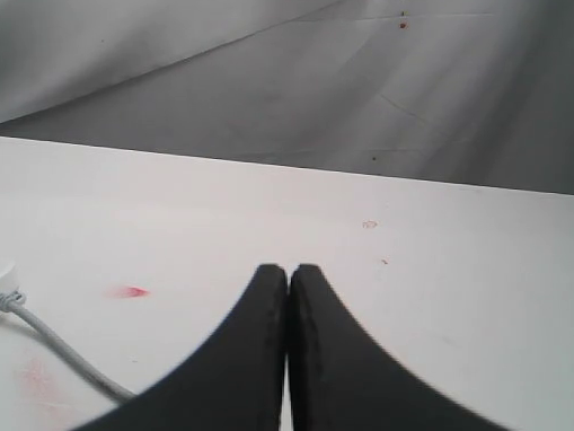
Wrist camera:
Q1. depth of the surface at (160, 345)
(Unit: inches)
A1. 15.8

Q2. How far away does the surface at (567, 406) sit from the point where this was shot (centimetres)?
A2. 37.2

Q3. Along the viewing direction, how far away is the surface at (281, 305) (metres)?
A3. 0.098

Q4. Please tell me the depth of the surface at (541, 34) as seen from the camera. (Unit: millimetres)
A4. 862

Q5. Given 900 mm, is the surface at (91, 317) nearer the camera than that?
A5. yes

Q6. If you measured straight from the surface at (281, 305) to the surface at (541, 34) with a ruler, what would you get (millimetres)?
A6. 913

